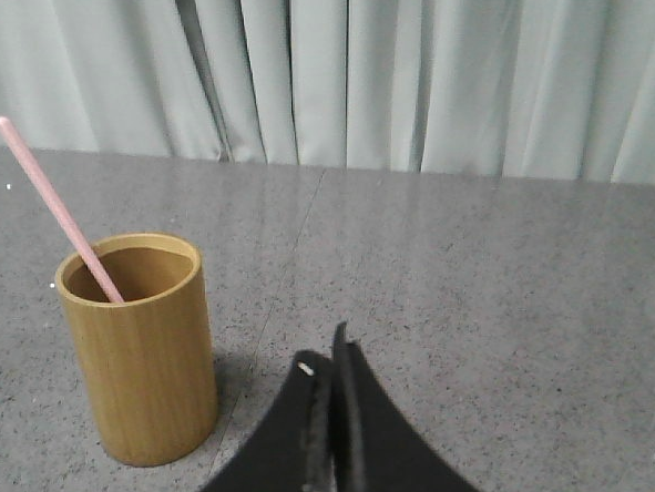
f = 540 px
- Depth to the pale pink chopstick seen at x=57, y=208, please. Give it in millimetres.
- It's 320 millimetres away.
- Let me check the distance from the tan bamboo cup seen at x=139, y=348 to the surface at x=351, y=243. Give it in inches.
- Looks like 13.2 inches.
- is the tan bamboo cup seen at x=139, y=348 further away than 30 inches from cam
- No
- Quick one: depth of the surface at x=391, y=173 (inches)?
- Somewhere near 30.8 inches.
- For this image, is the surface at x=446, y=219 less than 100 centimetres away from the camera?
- Yes
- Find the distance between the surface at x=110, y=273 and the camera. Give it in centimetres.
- Around 35.3 centimetres.
